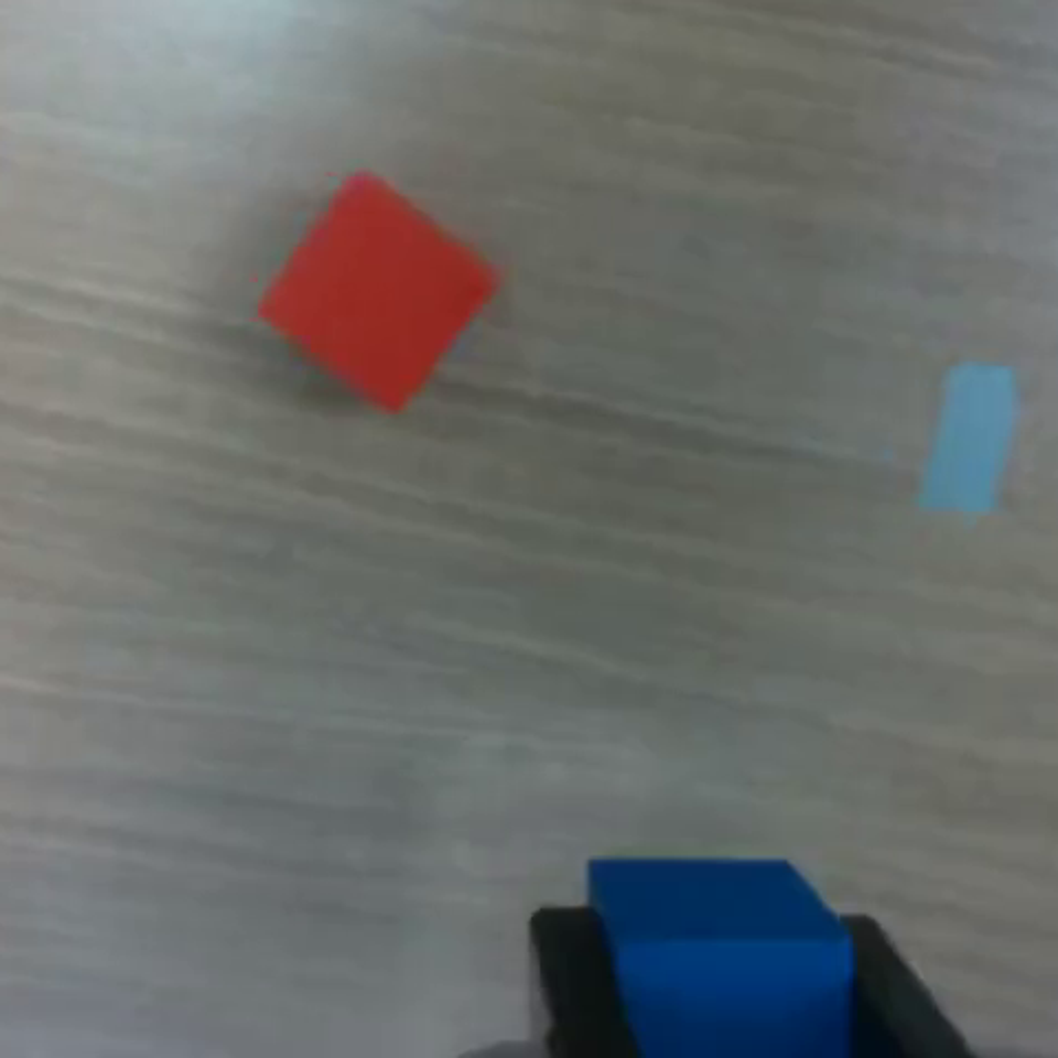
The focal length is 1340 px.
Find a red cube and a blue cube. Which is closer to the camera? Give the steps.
Red cube: at (378, 292), depth ≈ 19.3 cm
Blue cube: at (735, 968), depth ≈ 14.0 cm
Depths: 14.0 < 19.3
Closer: blue cube
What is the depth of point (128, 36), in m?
0.21
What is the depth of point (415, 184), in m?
0.21
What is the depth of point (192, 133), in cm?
21.5
